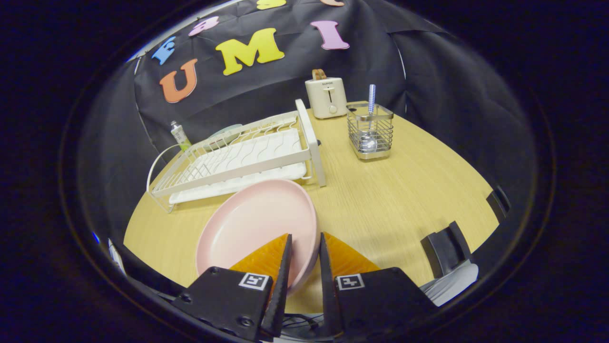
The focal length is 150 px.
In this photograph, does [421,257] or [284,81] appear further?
[284,81]

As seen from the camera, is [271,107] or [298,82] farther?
[271,107]

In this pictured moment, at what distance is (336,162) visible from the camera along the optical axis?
305 millimetres

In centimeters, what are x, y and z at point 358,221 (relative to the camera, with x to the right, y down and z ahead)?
(6.5, 6.8, 18.5)

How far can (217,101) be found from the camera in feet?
2.139

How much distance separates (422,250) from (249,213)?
9.60 inches

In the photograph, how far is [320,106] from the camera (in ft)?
1.567

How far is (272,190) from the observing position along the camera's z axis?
0.216 meters

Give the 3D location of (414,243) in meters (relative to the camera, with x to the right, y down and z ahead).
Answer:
(0.128, 0.094, 0.134)

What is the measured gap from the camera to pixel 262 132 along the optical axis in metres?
0.532

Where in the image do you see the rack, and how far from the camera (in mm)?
[238, 159], 378 mm

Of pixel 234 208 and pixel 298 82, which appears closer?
pixel 234 208

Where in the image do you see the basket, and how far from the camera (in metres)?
(370,136), 0.260 metres

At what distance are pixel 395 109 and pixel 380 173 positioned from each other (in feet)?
2.801

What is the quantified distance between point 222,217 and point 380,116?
0.326 meters

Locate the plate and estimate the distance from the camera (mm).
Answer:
(252, 224), 194 mm

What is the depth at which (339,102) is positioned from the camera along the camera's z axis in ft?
1.509

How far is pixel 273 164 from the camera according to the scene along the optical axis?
0.700ft

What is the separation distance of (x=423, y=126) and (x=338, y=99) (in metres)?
0.663

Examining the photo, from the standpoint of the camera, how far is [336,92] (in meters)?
0.435
